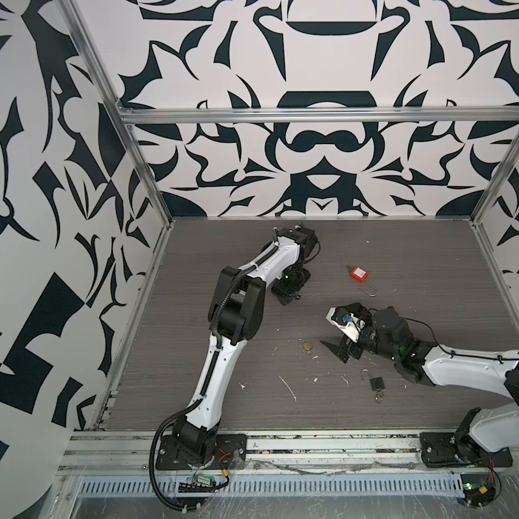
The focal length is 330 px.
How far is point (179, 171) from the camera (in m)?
1.119
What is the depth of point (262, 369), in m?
0.887
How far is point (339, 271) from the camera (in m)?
1.097
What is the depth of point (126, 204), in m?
1.031
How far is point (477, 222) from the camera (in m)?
1.289
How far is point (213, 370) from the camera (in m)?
0.639
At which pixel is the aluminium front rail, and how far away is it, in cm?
(266, 450), 76.2 cm
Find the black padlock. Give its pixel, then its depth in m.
(378, 385), 0.851 m
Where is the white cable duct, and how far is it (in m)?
(444, 484), 0.721 m
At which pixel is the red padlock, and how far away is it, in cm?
(358, 273), 106.4 cm
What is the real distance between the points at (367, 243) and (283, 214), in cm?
34.7
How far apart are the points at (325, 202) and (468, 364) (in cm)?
80.8
